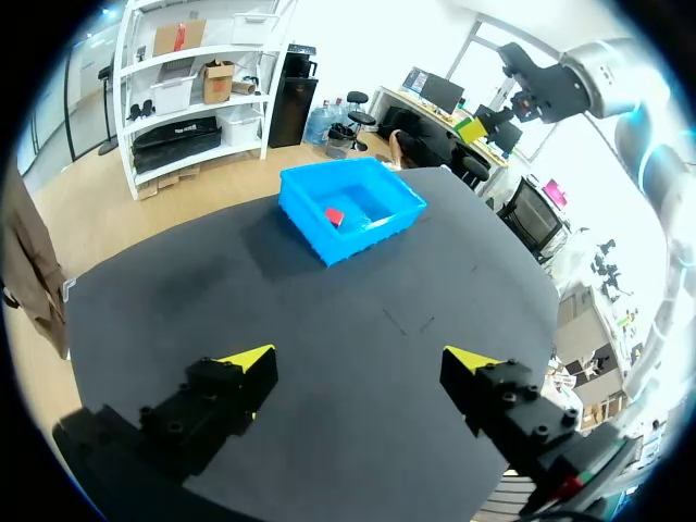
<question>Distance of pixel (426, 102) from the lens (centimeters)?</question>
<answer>About 208.7cm from the camera.</answer>
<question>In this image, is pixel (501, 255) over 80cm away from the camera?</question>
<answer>no</answer>
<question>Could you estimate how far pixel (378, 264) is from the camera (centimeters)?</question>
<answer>The depth is 38.3cm.</answer>
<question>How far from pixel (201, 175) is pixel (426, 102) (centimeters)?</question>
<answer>It's about 244.0cm.</answer>
